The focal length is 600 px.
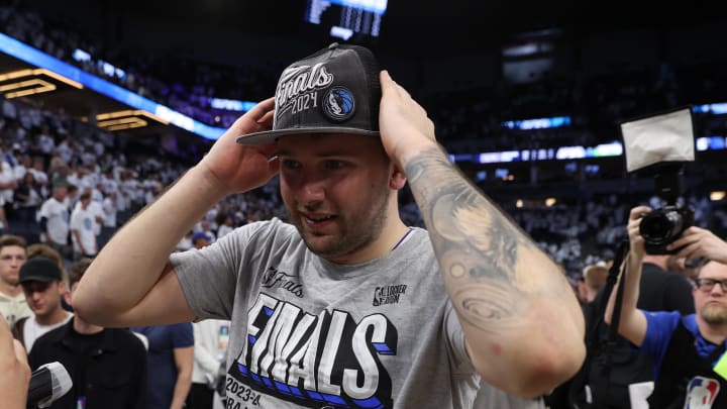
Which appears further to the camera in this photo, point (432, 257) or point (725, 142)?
point (725, 142)

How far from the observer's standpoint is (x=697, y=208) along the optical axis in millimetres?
21500

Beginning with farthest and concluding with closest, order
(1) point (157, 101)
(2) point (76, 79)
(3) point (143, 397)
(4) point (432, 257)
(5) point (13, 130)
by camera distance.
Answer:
(1) point (157, 101) → (2) point (76, 79) → (5) point (13, 130) → (3) point (143, 397) → (4) point (432, 257)

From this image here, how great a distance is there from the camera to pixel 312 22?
62.7ft

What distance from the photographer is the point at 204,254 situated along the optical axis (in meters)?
1.41

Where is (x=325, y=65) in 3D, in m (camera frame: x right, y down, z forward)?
(-0.07, -0.28, 1.19)

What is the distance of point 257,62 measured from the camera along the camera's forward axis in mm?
29859

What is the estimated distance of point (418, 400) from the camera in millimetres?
1046

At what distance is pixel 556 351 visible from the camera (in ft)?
2.68

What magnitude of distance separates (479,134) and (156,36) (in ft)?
50.8

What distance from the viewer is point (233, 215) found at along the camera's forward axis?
16359mm

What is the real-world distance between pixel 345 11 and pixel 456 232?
19570mm

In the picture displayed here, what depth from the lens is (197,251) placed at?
1.43m

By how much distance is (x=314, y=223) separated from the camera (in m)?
1.18

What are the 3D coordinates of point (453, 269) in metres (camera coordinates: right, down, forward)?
(0.14, 0.10, 0.91)

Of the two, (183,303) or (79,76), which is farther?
(79,76)

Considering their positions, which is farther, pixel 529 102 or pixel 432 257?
pixel 529 102

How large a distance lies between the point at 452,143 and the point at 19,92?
58.7ft

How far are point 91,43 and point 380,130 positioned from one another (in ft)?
77.6

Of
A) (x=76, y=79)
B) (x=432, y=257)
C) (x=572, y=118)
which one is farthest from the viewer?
(x=572, y=118)

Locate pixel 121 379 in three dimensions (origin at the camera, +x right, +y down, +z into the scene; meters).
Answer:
(-1.11, 0.80, 2.77)

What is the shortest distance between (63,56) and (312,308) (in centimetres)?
1982

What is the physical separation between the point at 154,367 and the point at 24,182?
269 inches
